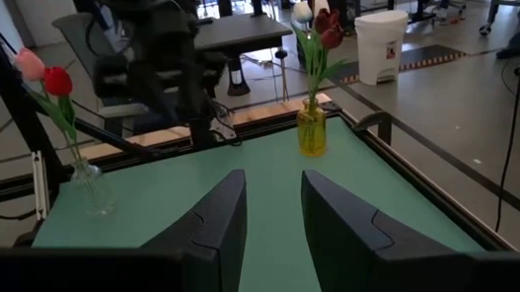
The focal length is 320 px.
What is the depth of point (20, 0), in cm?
524.5
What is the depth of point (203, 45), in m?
1.228
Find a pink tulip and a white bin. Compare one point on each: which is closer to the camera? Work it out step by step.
Pink tulip: at (29, 64), depth ≈ 48.1 cm
White bin: at (383, 42), depth ≈ 286.7 cm
Comparison: 48.1 < 286.7
Closer: pink tulip
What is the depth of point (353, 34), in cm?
460.0
